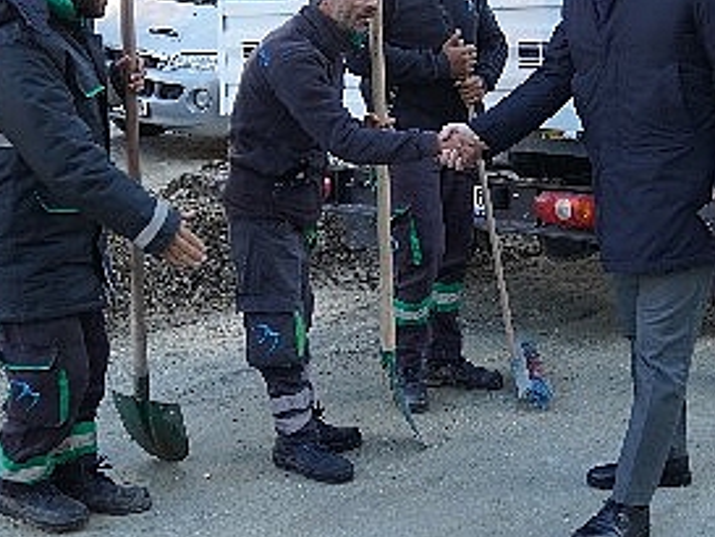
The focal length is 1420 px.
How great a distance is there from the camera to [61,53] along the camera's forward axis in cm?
407

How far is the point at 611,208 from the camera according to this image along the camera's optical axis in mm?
4065

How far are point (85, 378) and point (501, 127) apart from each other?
1.51 m

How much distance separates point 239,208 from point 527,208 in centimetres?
175

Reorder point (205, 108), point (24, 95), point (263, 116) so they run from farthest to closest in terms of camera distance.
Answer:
point (205, 108)
point (263, 116)
point (24, 95)

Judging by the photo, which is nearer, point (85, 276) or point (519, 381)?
point (85, 276)

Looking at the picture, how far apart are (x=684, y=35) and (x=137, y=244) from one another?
166cm

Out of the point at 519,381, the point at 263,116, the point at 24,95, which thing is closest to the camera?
the point at 24,95

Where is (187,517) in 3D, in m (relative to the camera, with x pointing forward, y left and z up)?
(4.47, 0.53, -0.77)

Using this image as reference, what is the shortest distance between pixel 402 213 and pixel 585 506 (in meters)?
1.39

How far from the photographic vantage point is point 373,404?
5589 mm

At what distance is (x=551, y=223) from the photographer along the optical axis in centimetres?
598

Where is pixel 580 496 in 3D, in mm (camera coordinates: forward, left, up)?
(4569, -718, -735)

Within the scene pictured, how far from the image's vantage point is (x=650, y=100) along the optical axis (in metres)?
3.92

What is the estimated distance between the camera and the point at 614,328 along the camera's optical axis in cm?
657

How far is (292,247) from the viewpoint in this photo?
474 cm

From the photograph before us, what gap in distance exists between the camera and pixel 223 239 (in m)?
7.73

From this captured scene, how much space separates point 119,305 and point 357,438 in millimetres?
2323

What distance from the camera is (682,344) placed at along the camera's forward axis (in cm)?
406

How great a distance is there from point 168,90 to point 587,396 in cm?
638

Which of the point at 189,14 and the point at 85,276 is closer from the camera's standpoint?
the point at 85,276

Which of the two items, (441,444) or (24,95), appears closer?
(24,95)

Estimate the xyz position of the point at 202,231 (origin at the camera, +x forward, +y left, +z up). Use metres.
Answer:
(7.79, 0.84, 0.20)
